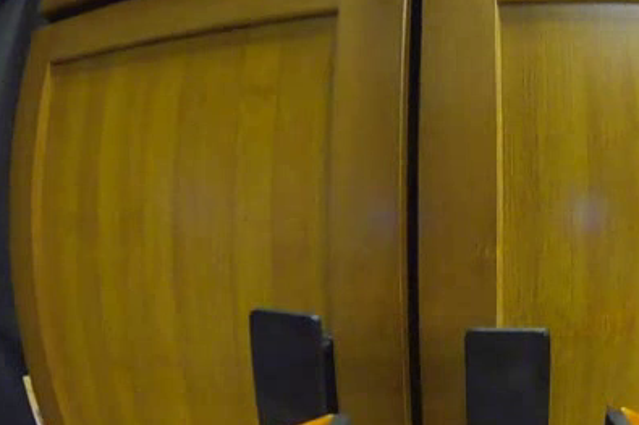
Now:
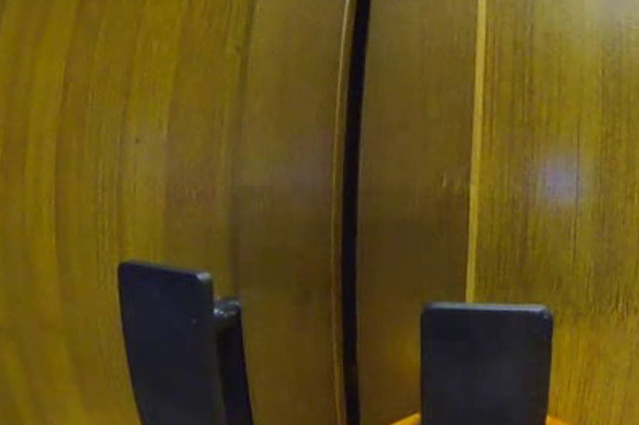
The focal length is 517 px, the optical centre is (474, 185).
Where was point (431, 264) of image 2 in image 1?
[471, 308]
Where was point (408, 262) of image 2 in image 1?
[455, 307]
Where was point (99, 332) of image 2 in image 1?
[212, 361]
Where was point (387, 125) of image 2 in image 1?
[437, 207]
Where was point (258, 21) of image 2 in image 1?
[334, 128]
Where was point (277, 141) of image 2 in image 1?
[357, 219]
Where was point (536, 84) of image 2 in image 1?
[542, 174]
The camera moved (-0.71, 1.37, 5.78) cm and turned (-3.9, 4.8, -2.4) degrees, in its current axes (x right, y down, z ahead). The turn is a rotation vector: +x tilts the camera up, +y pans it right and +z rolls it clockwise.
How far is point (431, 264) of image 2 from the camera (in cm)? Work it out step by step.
In image 1: (471, 308)
Lens distortion: too large to triangulate
Depth ≈ 14.0 cm
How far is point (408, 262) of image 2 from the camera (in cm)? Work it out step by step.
In image 1: (455, 307)
Lens distortion: too large to triangulate
Depth ≈ 14.0 cm
